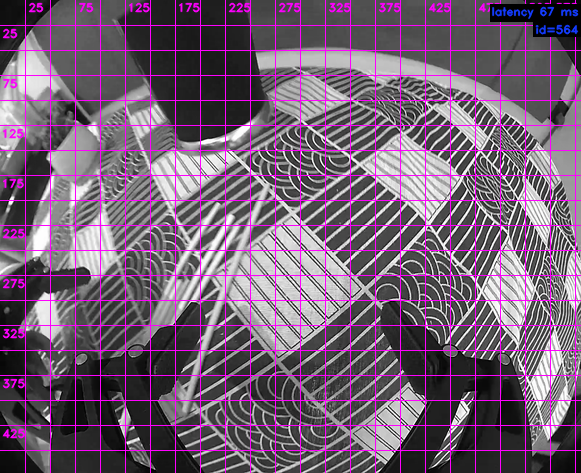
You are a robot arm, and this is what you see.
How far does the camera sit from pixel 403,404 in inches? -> 4.2 inches
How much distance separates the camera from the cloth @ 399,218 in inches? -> 6.1 inches
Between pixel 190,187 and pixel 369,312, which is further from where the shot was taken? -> pixel 190,187
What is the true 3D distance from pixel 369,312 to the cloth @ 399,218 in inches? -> 2.9 inches
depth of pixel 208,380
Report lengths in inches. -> 4.9 inches
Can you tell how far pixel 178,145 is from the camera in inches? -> 7.7 inches
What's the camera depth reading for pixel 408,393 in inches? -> 4.4 inches
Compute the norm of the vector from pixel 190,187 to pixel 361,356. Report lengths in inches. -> 7.4 inches
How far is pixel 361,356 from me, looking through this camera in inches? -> 4.9 inches
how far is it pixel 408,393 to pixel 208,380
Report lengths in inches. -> 5.4 inches
